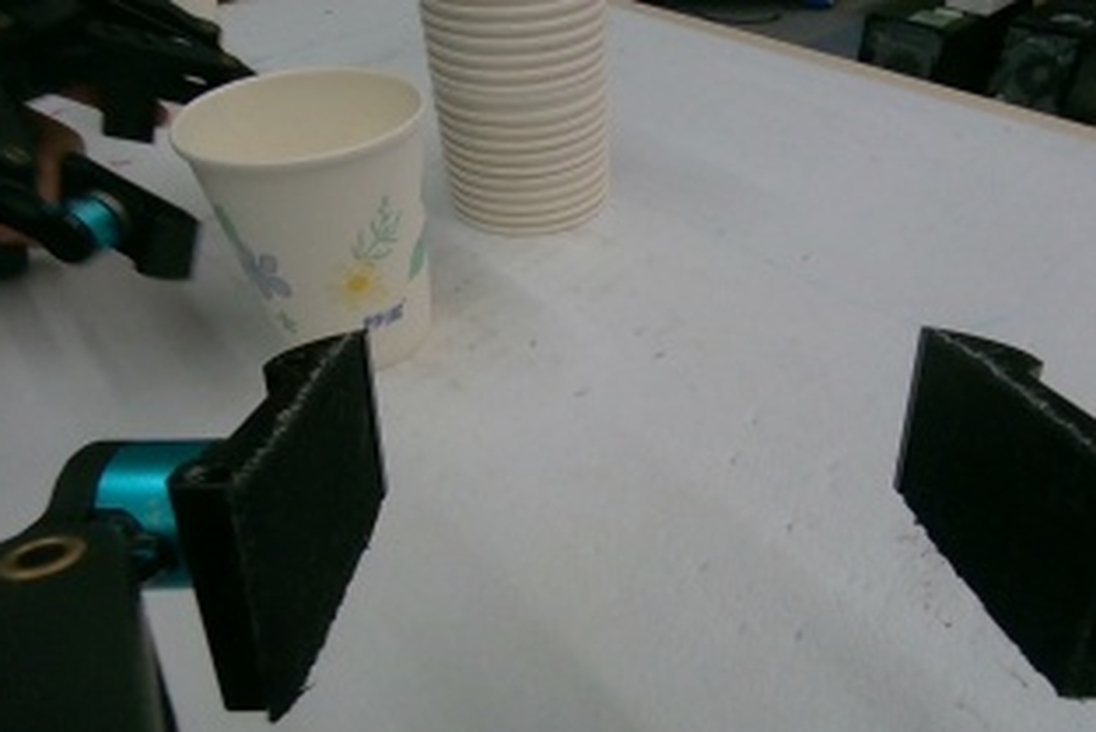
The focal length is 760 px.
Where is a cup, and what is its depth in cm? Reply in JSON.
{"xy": [309, 176], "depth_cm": 20.5}
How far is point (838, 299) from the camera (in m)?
0.285
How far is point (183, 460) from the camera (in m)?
0.081
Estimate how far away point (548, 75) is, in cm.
28.4
